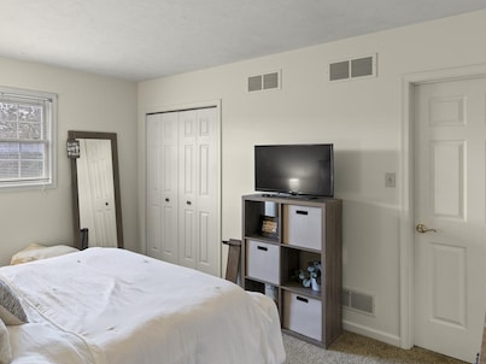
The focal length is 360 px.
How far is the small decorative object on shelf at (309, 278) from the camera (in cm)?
306.4
